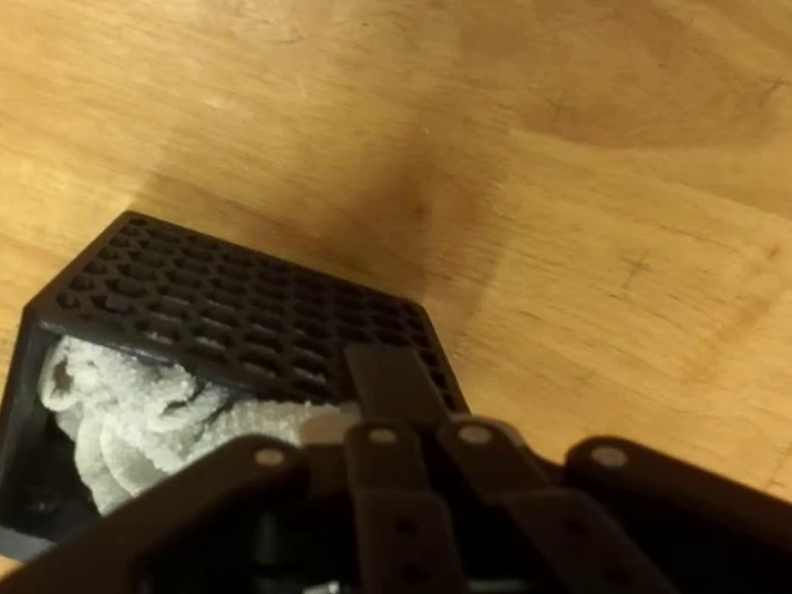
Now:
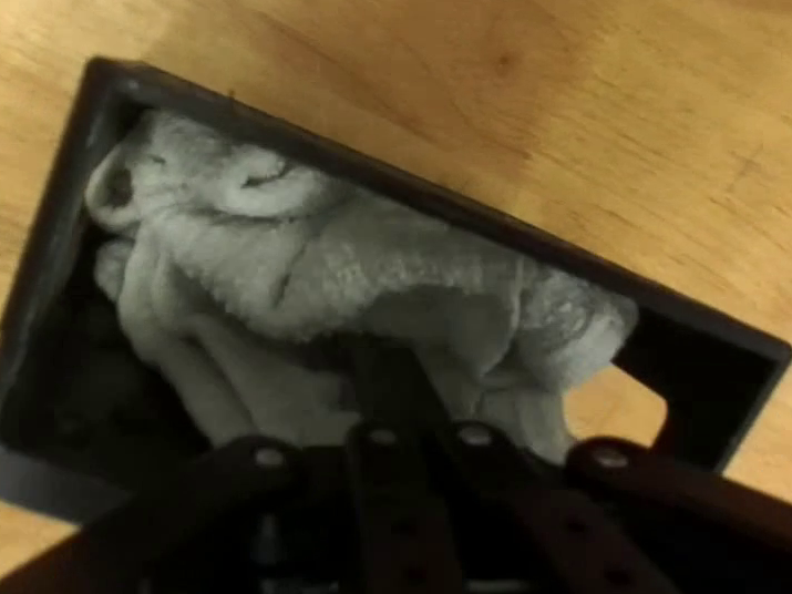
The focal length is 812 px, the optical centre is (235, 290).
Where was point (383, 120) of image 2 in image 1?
[331, 263]
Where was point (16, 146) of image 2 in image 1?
hidden
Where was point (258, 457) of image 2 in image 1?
on the gripper
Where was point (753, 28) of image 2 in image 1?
[621, 162]
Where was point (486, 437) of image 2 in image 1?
on the gripper
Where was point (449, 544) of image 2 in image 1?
on the gripper
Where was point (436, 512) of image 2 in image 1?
on the gripper
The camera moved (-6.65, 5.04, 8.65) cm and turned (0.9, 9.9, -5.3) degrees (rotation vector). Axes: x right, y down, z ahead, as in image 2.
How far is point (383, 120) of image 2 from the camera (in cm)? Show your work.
In image 1: (331, 263)
Lens distortion: small
Corrected for the turn = (331, 263) rotated by (-0.9, -9.9, 5.3) degrees = (192, 278)
Disparity in x = 192 − 383 = -191 px
Pixels from centre = 192 − 235 = -43 px
Depth = (focal length × move right − pixels from centre × move ahead) / disparity = (812 × (-6.65) − (-43) × 8.65) / (-191) = (-5399.8 − (-371.95)) / (-191) = -5027.85 / (-191) = 26.3 cm
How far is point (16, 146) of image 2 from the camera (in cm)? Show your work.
In image 1: hidden, so can't triangulate
Depth by eye ≈ 25.8 cm
